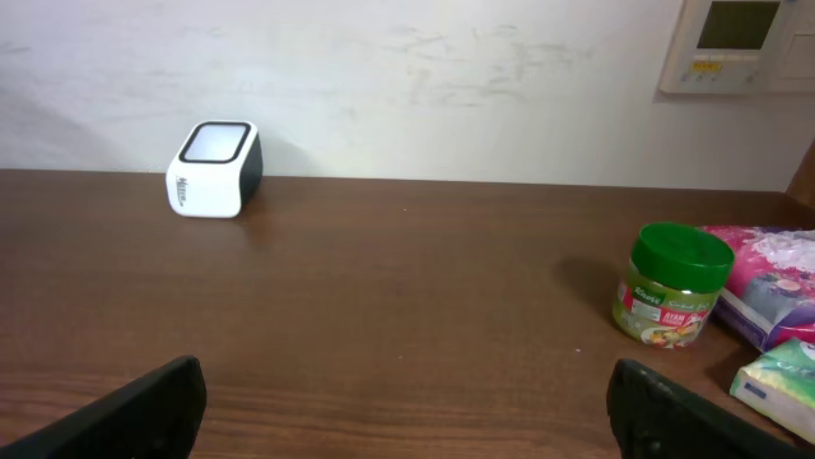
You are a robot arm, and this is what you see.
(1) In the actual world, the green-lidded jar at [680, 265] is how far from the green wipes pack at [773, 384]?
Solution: 3.6 in
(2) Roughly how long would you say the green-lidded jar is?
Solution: 3.9 in
